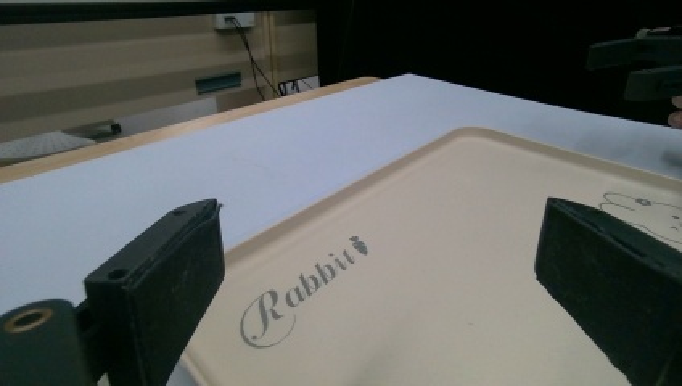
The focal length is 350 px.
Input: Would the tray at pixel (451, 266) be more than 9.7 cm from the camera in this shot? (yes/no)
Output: Yes
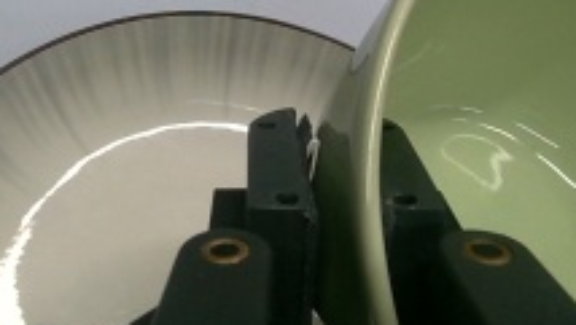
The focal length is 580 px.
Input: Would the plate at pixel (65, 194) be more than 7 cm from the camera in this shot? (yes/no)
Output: Yes
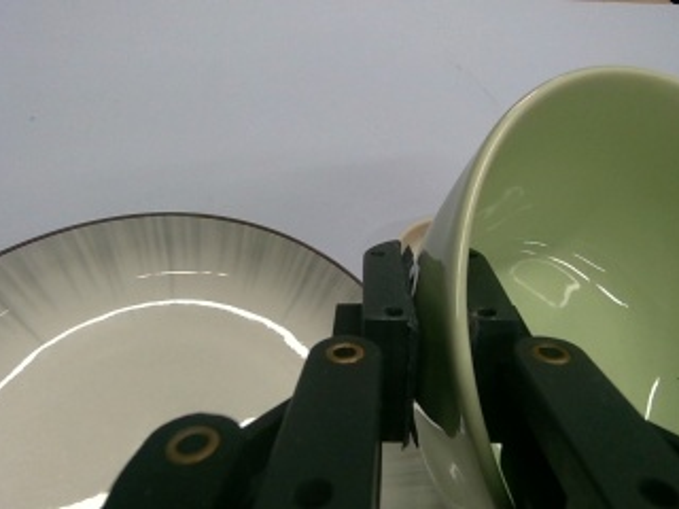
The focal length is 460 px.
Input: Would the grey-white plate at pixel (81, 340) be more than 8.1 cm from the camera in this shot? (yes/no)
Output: Yes
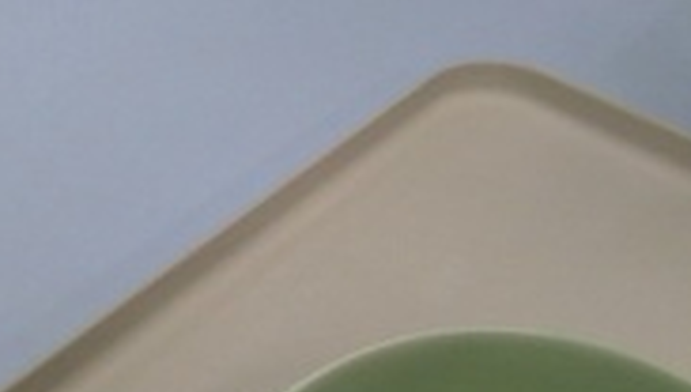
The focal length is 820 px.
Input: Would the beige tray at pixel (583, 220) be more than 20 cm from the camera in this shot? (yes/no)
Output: Yes
